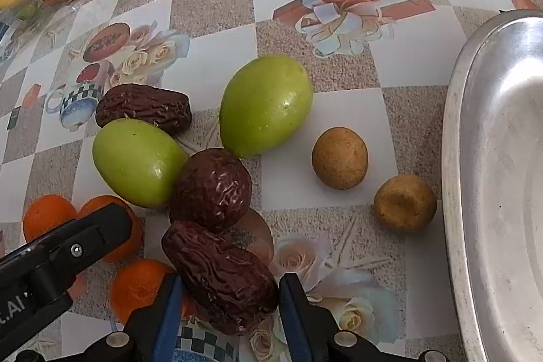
Question: In the wrist camera image, does the orange at pixel (49,212) need to be moved right or left to be at the dark wrinkled date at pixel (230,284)?
Answer: right

Question: In the robot's view, is the dark wrinkled date narrower than 5 cm? Yes or no?
Answer: yes

Question: The dark wrinkled date won't move. To reach it, does the orange at pixel (49,212) go up or down in the image?
Answer: down

